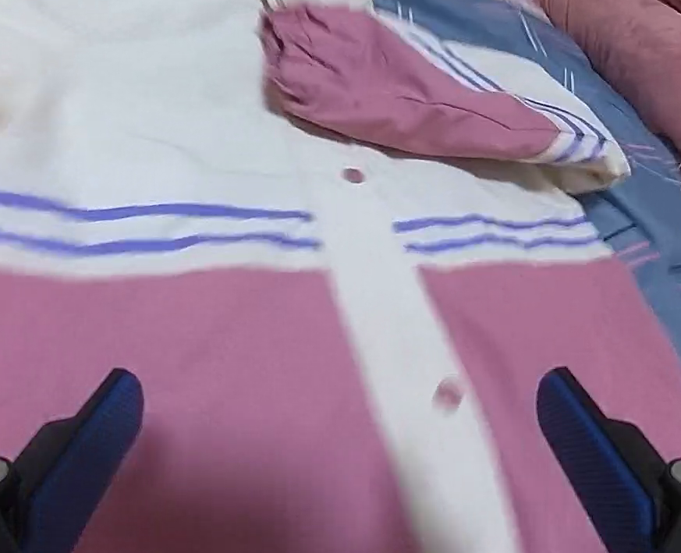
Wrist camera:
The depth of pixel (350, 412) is 22.2 centimeters.
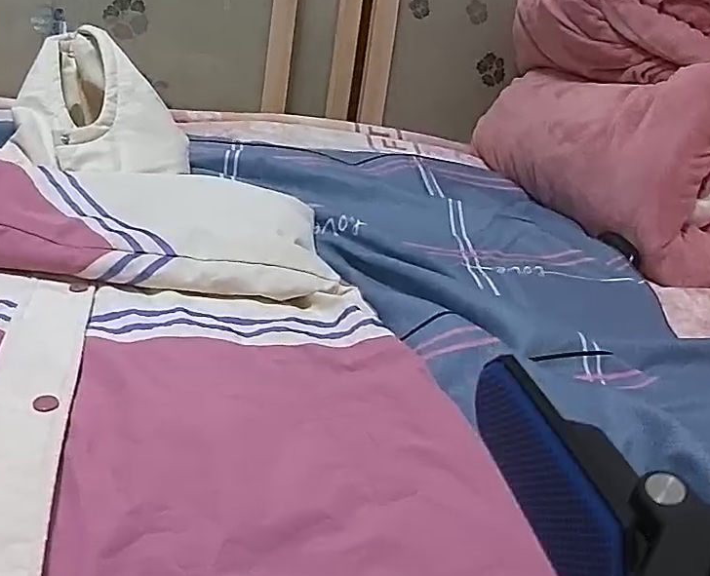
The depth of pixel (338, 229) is 68.5 centimeters.
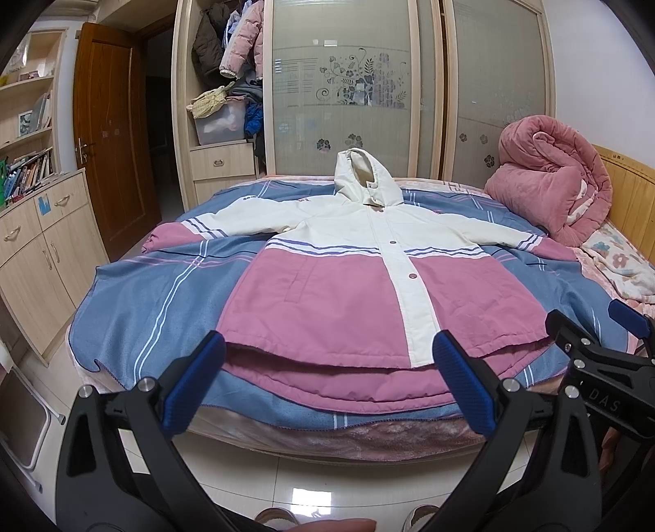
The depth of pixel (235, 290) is 39.1 centimeters.
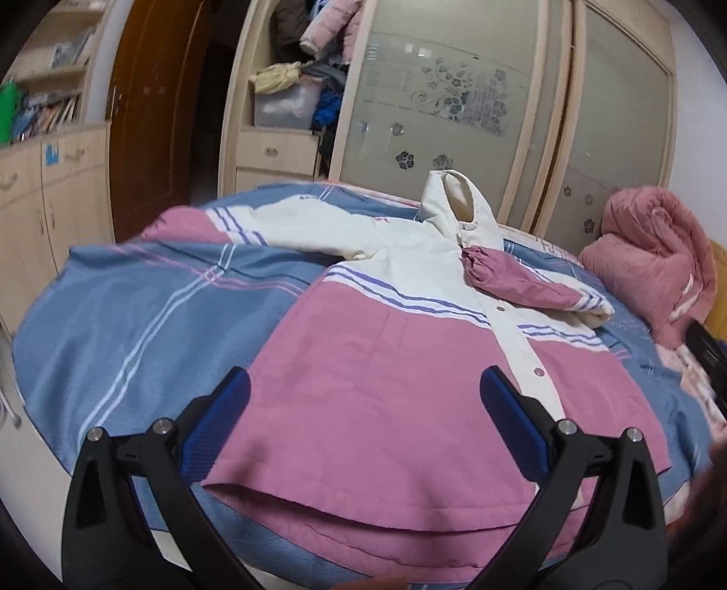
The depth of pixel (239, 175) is 128.6 centimeters.
